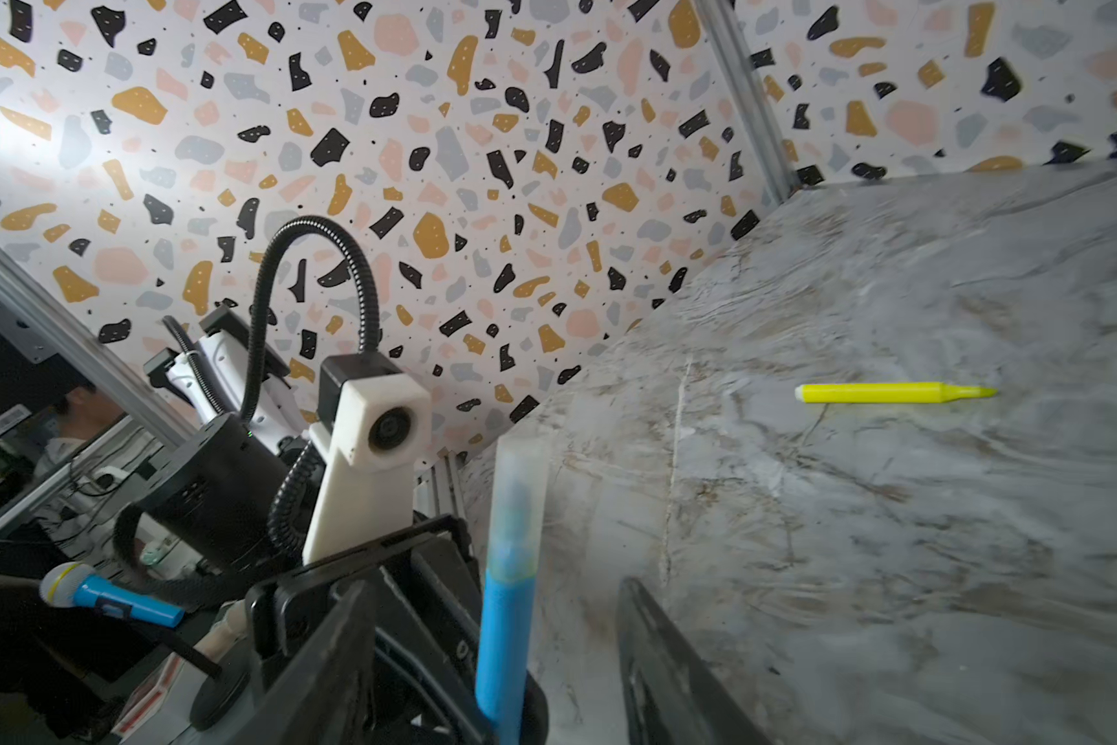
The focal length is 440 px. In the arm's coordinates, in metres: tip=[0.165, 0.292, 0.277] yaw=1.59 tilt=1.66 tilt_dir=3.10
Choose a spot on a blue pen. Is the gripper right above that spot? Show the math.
Blue pen: at (519, 490)
Going straight down, the gripper lands: below the picture
Error right in the picture ≈ 0.010 m
Error up in the picture ≈ 0.028 m
Picture right, in the arm's axes = (cos(yaw), sin(yaw)) = (cos(1.59), sin(1.59)) = (-0.019, 1.000)
Picture up, in the arm's axes = (-sin(yaw), cos(yaw)) = (-1.000, -0.019)
Move = error right × picture right + error up × picture up = 0.010 × (-0.019, 1.000) + 0.028 × (-1.000, -0.019) = (-0.028, 0.009) m
Goal = tip + move = (0.165, 0.292) + (-0.028, 0.009) = (0.137, 0.301) m
Distance to move = √((-0.028)² + 0.009²) = 0.029 m
Lined up (within 0.02 m)? 0.029 ≥ 0.02, so no
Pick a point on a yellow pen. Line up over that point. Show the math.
Yellow pen: at (929, 390)
Going straight down, the gripper lands: below the picture
Error right in the picture ≈ 0.246 m
Error up in the picture ≈ 0.226 m
Picture right, in the arm's axes = (cos(yaw), sin(yaw)) = (cos(1.59), sin(1.59)) = (-0.019, 1.000)
Picture up, in the arm's axes = (-sin(yaw), cos(yaw)) = (-1.000, -0.019)
Move = error right × picture right + error up × picture up = 0.246 × (-0.019, 1.000) + 0.226 × (-1.000, -0.019) = (-0.231, 0.242) m
Goal = tip + move = (0.165, 0.292) + (-0.231, 0.242) = (-0.066, 0.534) m
Distance to move = √((-0.231)² + 0.242²) = 0.335 m
Lined up before moving (within 0.02 m)? 0.335 ≥ 0.02, so no
